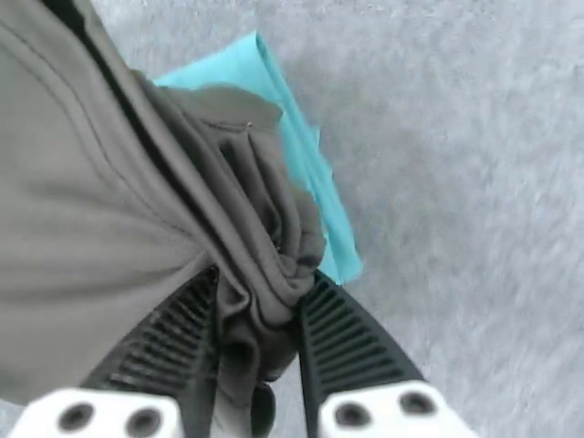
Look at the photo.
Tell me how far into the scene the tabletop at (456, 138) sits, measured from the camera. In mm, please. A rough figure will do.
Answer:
238
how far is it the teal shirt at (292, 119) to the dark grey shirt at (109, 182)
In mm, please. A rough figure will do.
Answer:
106
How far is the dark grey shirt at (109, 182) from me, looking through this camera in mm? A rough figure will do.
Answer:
135
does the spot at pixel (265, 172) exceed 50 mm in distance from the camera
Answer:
Yes
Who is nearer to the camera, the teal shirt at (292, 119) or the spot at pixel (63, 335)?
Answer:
spot at pixel (63, 335)
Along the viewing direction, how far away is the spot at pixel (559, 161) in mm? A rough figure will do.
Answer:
237
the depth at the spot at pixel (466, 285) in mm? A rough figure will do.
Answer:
240
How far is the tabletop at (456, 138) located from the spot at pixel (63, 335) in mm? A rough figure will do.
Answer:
217
